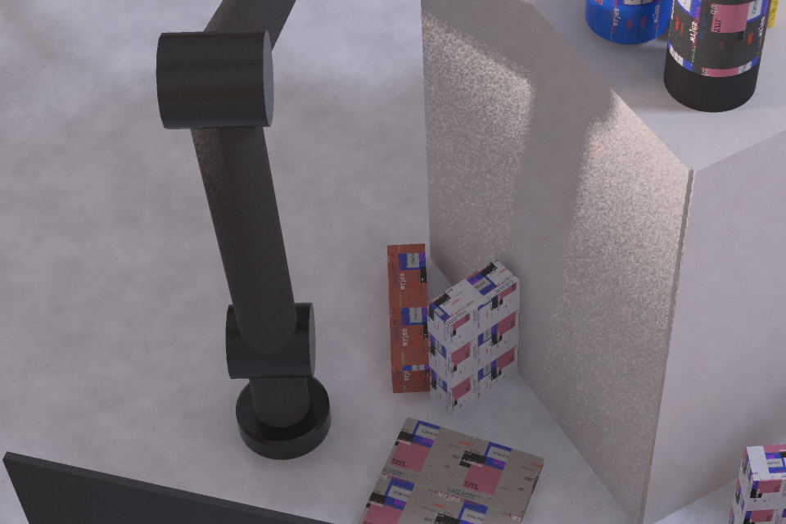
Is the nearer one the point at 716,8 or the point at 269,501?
the point at 716,8

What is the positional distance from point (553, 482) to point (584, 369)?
158 millimetres

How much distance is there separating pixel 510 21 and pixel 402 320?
48.0 cm

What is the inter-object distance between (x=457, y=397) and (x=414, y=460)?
3.31 inches

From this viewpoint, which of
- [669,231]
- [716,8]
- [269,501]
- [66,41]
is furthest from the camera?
[66,41]

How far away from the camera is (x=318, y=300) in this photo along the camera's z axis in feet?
6.29

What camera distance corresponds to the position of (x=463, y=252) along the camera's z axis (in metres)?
1.84

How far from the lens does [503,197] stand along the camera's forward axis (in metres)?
1.66

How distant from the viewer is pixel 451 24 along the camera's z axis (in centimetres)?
159.4

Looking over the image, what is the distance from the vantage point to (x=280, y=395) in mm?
1715

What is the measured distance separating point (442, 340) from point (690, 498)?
1.021 feet

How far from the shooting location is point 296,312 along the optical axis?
1663 millimetres

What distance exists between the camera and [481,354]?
68.87 inches

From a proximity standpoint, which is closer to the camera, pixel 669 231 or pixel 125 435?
pixel 669 231

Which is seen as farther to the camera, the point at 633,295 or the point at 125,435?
the point at 125,435

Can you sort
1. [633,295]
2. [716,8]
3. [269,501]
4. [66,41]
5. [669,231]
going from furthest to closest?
[66,41]
[269,501]
[633,295]
[669,231]
[716,8]

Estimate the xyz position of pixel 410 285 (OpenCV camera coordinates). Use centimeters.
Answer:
(2.0, 2.7, 187.2)

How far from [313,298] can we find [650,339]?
1.815 ft

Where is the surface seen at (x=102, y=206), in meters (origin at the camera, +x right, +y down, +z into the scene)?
(-0.364, -0.069, 2.027)

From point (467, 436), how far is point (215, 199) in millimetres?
485

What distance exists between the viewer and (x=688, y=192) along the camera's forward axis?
51.18 inches

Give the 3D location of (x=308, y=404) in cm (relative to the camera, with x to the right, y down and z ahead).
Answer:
(-9.3, 15.5, 176.8)

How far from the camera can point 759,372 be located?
158.4 cm
